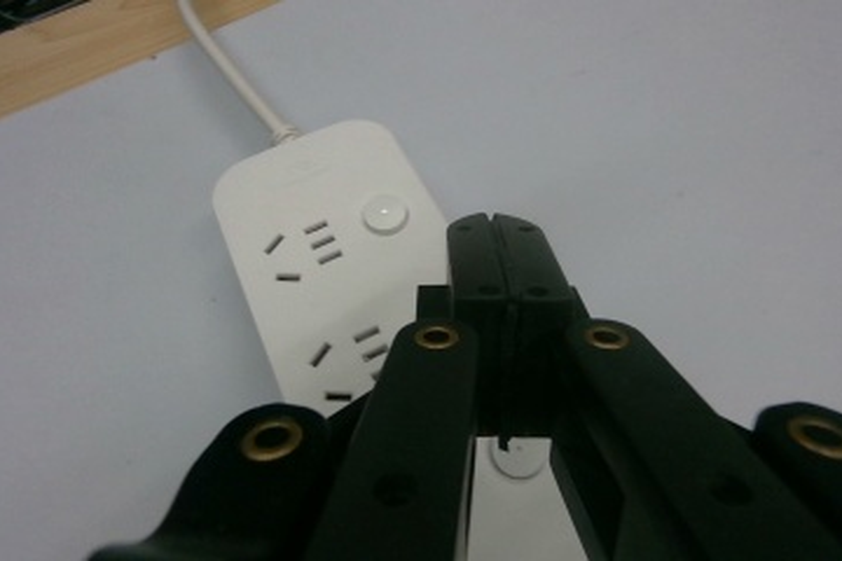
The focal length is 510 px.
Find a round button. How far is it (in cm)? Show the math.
Pixel: (387, 211)
Endpoints: (370, 230), (402, 198)
Span in pixels = √((402 − 370)² + (230 − 198)²) = 45 px
Actual span ≈ 1.5 cm
Depth = focal length × actual span / span in pixels = 510 × 1.5 / 45 = 17.0 cm
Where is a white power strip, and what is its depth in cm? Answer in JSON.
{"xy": [328, 213], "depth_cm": 16.8}
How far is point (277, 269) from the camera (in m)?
0.159
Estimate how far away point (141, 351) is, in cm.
18.0
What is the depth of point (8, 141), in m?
0.226
